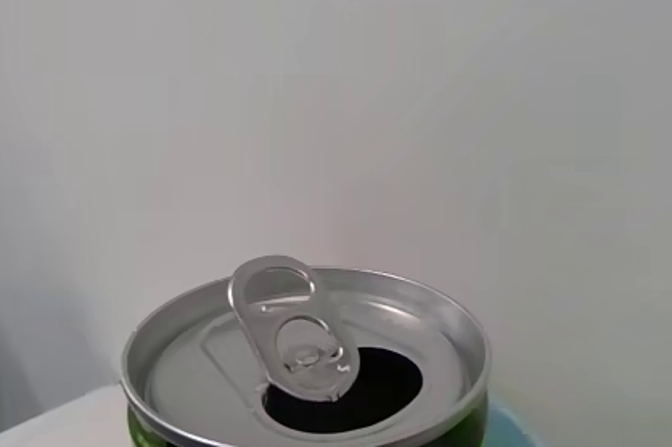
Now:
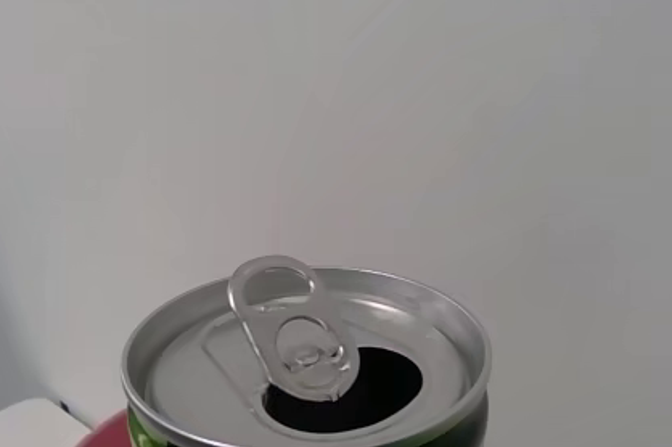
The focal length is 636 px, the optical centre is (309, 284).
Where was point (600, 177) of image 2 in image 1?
[527, 145]
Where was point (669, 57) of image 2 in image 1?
[556, 72]
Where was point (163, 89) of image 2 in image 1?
[237, 112]
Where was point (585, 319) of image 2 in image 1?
[528, 235]
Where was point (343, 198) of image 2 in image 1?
[370, 176]
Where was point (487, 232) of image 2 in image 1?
[465, 187]
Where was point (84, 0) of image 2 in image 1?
[175, 52]
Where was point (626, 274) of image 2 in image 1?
[547, 203]
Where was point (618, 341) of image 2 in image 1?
[547, 247]
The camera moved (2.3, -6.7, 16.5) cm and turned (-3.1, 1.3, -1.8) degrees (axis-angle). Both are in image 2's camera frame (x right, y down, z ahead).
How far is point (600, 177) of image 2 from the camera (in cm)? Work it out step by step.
Match in image 1: (527, 145)
Lens distortion: small
With the camera's turn undone = (527, 145) rotated by (3.1, -1.3, 1.8) degrees = (519, 116)
Shift in x = 519 − 600 = -81 px
Pixels from centre = 519 − 309 = 210 px
Depth = (focal length × move right − pixels from centre × move ahead) / shift = (636 × 2.3 − 210 × 16.5) / (-81) = (1462.8 − 3465) / (-81) = -2002.2 / (-81) = 24.7 cm
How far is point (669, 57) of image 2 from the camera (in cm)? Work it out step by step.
Match in image 1: (556, 72)
Lens distortion: small
With the camera's turn undone = (556, 72) rotated by (3.1, -1.3, 1.8) degrees = (551, 43)
Shift in x = 551 − 669 = -118 px
Pixels from centre = 551 − 309 = 242 px
Depth = (focal length × move right − pixels from centre × move ahead) / shift = (636 × 2.3 − 242 × 16.5) / (-118) = (1462.8 − 3993) / (-118) = -2530.2 / (-118) = 21.4 cm
